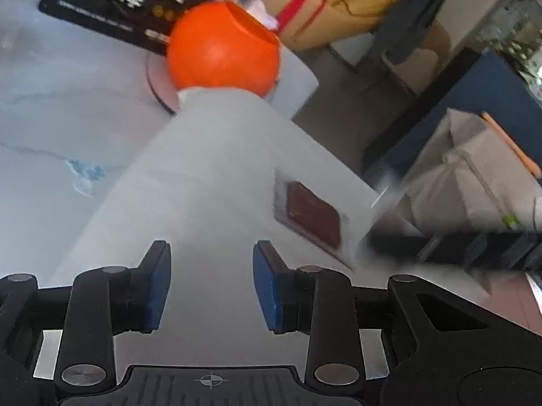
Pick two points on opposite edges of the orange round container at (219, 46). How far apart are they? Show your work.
Actual size: about 13.7 cm
Edge pixels: (169, 42), (278, 51)
Size in pixels = sqrt((278 - 169)^2 + (51 - 42)^2) = 109 px
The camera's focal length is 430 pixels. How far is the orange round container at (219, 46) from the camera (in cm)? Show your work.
Depth = focal length * actual size / size in pixels = 430 * 13.7 / 109 = 54.0 cm
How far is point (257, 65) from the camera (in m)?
0.52
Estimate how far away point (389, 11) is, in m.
1.63
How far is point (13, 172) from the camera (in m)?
0.31
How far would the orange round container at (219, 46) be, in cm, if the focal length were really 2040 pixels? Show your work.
Depth = focal length * actual size / size in pixels = 2040 * 13.7 / 109 = 256.4 cm
